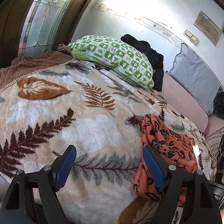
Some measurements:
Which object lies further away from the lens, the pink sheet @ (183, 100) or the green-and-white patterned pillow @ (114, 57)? That's the pink sheet.
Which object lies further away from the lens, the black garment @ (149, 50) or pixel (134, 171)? That's the black garment @ (149, 50).
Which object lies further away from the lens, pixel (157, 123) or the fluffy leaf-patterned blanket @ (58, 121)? That's pixel (157, 123).
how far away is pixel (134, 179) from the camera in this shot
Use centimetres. Roughly 17.8 cm.
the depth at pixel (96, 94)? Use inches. Maybe 14.0 in.
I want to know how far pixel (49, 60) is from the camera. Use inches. Looks like 14.3 in.
